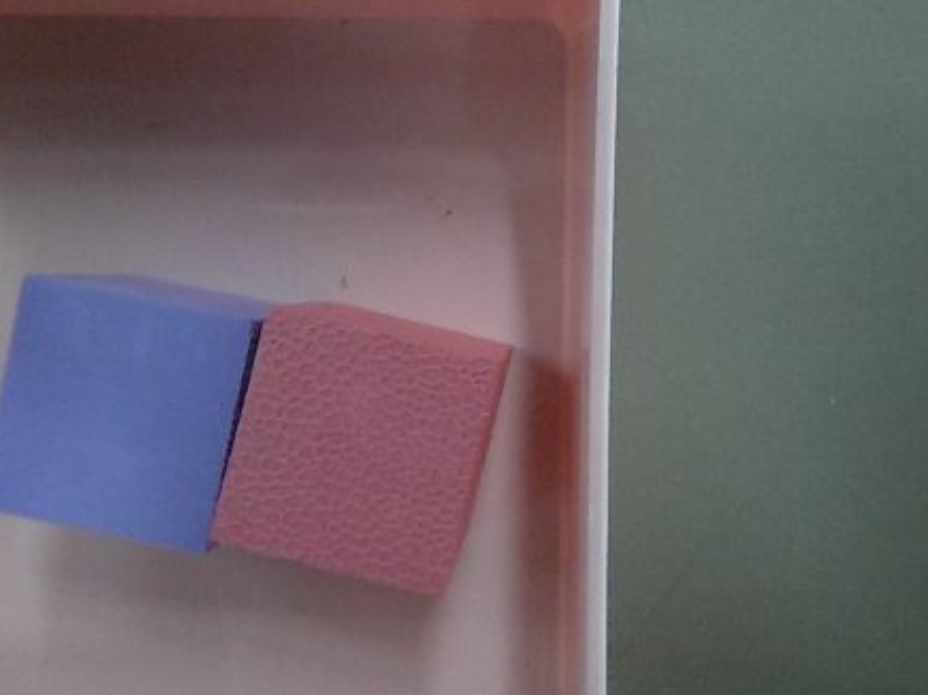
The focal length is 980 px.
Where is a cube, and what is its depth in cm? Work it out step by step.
Pixel: (361, 439)
Opposite edges: (243, 414), (479, 473)
Size in the image = √((479 − 243)² + (473 − 414)²) = 243 px
Real size ≈ 6.2 cm
Distance = focal length × real size / size in the image = 980 × 6.2 / 243 = 25.0 cm
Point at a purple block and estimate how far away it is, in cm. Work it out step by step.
Pixel: (126, 365)
Opposite edges: (4, 379), (234, 429)
Size in the image = √((234 − 4)² + (429 − 379)²) = 235 px
Real size ≈ 6.0 cm
Distance = focal length × real size / size in the image = 980 × 6.0 / 235 = 25.0 cm
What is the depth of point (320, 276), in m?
0.311
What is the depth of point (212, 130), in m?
0.312
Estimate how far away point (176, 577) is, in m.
0.309
